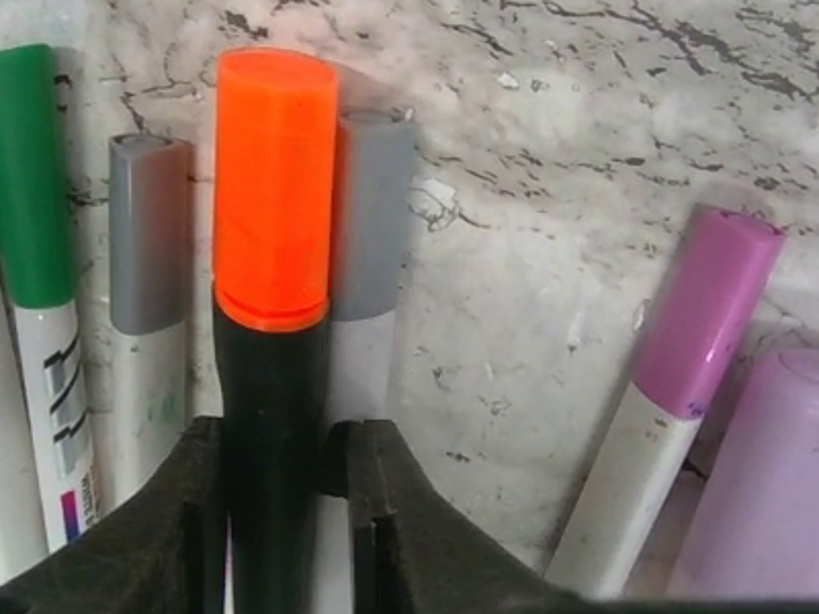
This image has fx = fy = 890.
Is this statement true or false: the orange cap at 275,84 is not to the right of the grey cap at 148,158?
[a] false
[b] true

a

From the camera's view, which way should the orange cap at 275,84 be slid if it is meant to get closer to the grey cap at 148,158 sideways: right or left?
[a] right
[b] left

b

